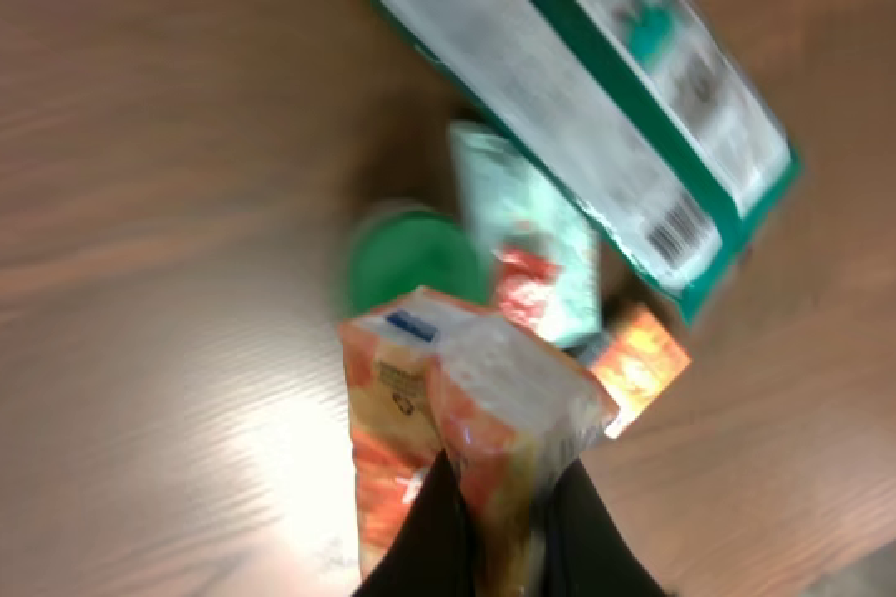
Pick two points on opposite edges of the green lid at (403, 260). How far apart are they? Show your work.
Actual span ≈ 5.5 cm
Opposite edges: (348, 265), (476, 255)
Span in the image = sqrt((476 - 348)^2 + (265 - 255)^2) = 128 px
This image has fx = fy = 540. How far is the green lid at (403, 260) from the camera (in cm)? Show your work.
Distance = focal length * actual span / span in the image = 540 * 5.5 / 128 = 23.2 cm
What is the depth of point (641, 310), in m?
0.336
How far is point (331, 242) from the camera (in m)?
0.302
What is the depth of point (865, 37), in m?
0.359
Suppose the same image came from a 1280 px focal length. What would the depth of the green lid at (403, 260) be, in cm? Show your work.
Distance = focal length * actual span / span in the image = 1280 * 5.5 / 128 = 55.0 cm
